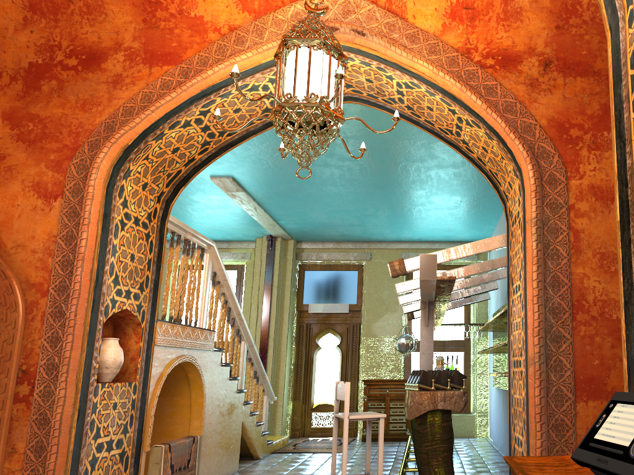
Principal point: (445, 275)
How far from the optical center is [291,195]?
9067 millimetres

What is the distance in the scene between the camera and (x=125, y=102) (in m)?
4.54

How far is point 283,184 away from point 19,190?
432cm

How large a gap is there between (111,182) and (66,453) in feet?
7.27

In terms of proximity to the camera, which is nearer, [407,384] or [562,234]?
[562,234]

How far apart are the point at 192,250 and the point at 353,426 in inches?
259

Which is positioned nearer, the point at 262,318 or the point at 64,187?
the point at 64,187

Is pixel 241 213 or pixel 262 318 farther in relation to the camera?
pixel 262 318

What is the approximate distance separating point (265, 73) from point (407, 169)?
3279 mm

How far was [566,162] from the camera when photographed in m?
4.58

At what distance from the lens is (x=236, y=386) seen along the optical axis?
7686 mm

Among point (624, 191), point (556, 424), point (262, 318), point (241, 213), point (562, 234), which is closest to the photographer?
point (624, 191)

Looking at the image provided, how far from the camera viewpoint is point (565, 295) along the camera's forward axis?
436 centimetres

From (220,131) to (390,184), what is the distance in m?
3.52

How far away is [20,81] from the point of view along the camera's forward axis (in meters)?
4.55

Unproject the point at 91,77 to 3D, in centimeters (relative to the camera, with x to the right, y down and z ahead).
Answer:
(-309, -172, 458)

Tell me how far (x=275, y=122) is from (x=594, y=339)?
9.71 feet

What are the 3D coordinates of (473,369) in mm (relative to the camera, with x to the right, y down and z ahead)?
(704, 2155, 12039)

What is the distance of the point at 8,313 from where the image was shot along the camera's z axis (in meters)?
4.16

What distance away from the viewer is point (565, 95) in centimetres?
470

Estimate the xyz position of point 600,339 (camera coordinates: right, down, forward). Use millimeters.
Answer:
(1286, 524, 4313)

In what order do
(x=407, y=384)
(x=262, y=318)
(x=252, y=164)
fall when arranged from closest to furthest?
(x=407, y=384) < (x=252, y=164) < (x=262, y=318)

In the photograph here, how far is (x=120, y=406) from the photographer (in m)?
4.74
